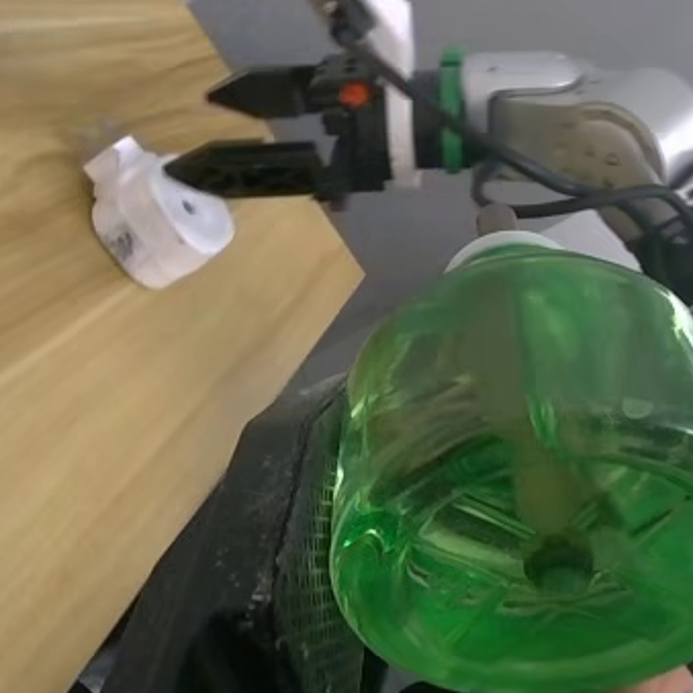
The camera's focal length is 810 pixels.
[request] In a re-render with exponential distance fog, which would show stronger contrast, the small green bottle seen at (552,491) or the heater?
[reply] The small green bottle.
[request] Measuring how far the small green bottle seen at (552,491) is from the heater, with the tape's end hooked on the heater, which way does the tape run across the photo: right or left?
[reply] Right.
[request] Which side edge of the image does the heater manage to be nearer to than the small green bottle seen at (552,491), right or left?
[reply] Left.
